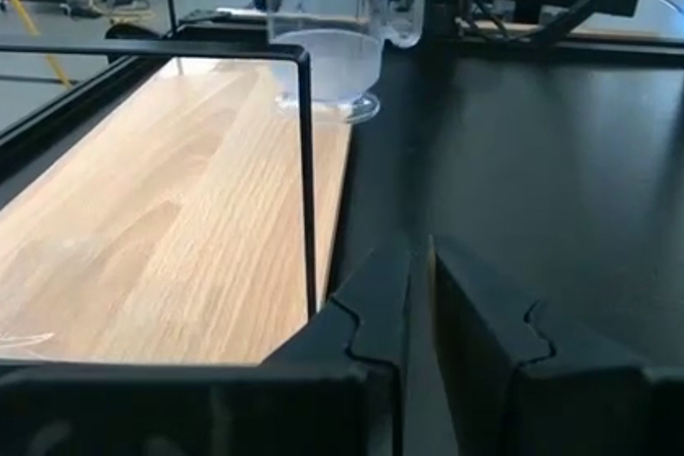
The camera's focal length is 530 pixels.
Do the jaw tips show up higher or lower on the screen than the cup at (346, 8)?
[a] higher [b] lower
b

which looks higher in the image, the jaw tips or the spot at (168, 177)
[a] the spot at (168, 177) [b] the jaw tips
a

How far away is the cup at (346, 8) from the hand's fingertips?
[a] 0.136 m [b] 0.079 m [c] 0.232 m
c

